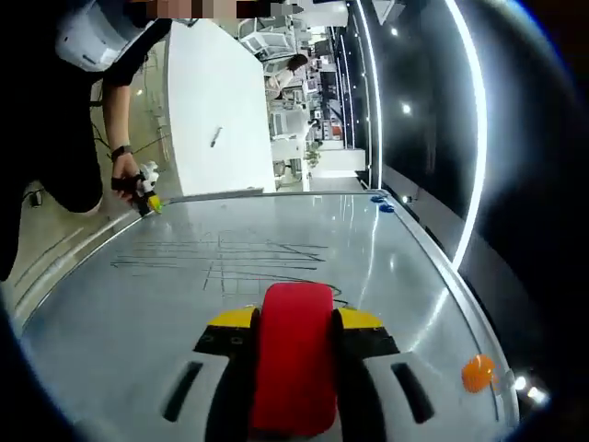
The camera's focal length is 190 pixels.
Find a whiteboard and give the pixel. (x=397, y=267)
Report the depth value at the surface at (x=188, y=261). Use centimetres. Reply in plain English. 21.3cm or so.
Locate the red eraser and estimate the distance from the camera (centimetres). (x=294, y=359), 7.8cm
